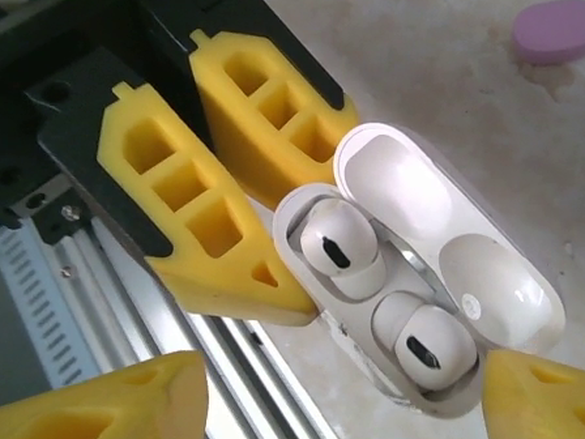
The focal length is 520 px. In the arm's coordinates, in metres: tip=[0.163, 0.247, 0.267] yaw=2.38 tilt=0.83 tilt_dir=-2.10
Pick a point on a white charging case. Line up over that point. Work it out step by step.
White charging case: at (448, 255)
Where the gripper would land: (361, 375)
Gap right in the image ≈ 0.020 m
Gap up in the image ≈ 0.023 m
Image right, in the arm's axes = (cos(yaw), sin(yaw)) = (cos(2.38), sin(2.38)) = (-0.724, 0.690)
Image up, in the arm's axes = (-sin(yaw), cos(yaw)) = (-0.690, -0.724)
Move = gap right × image right + gap up × image up = 0.020 × (-0.724, 0.690) + 0.023 × (-0.690, -0.724) = (-0.030, -0.003) m
Target = tip + move = (0.163, 0.247) + (-0.030, -0.003) = (0.133, 0.244) m
Distance to move = √((-0.030)² + (-0.003)²) = 0.030 m
Lined up before the move (within 0.02 m)? 0.030 ≥ 0.02, so no
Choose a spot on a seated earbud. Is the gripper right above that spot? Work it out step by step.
Seated earbud: at (340, 247)
Where the gripper would land: (361, 375)
Gap right in the image ≈ -0.001 m
Gap up in the image ≈ 0.024 m
Image right, in the arm's axes = (cos(yaw), sin(yaw)) = (cos(2.38), sin(2.38)) = (-0.724, 0.690)
Image up, in the arm's axes = (-sin(yaw), cos(yaw)) = (-0.690, -0.724)
Move = gap right × image right + gap up × image up = -0.001 × (-0.724, 0.690) + 0.024 × (-0.690, -0.724) = (-0.016, -0.018) m
Target = tip + move = (0.163, 0.247) + (-0.016, -0.018) = (0.147, 0.229) m
Distance to move = √((-0.016)² + (-0.018)²) = 0.024 m
Lined up (within 0.02 m)? 0.024 ≥ 0.02, so no
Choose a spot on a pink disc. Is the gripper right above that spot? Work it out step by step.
Pink disc: at (558, 32)
Where the gripper would land: (361, 375)
Gap right in the image ≈ 0.098 m
Gap up in the image ≈ 0.220 m
Image right, in the arm's axes = (cos(yaw), sin(yaw)) = (cos(2.38), sin(2.38)) = (-0.724, 0.690)
Image up, in the arm's axes = (-sin(yaw), cos(yaw)) = (-0.690, -0.724)
Move = gap right × image right + gap up × image up = 0.098 × (-0.724, 0.690) + 0.220 × (-0.690, -0.724) = (-0.223, -0.092) m
Target = tip + move = (0.163, 0.247) + (-0.223, -0.092) = (-0.060, 0.155) m
Distance to move = √((-0.223)² + (-0.092)²) = 0.241 m
Lined up (within 0.02 m)? 0.241 ≥ 0.02, so no
